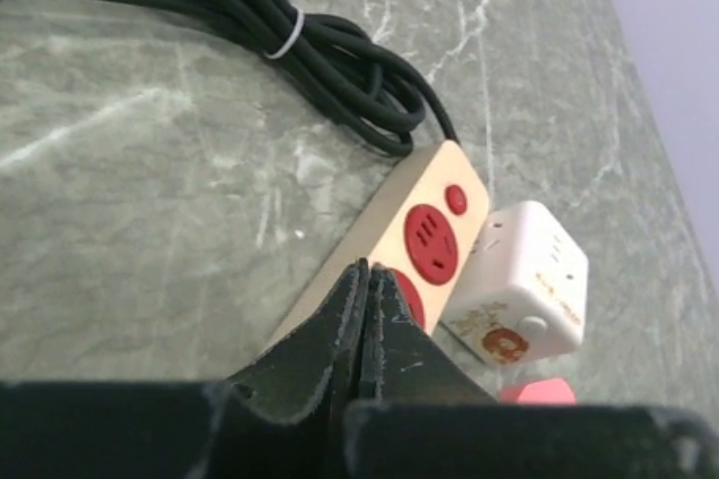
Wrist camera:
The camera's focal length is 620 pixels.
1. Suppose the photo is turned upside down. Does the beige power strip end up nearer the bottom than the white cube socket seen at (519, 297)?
yes
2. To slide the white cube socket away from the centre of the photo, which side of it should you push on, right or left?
left
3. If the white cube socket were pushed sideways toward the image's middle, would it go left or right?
left
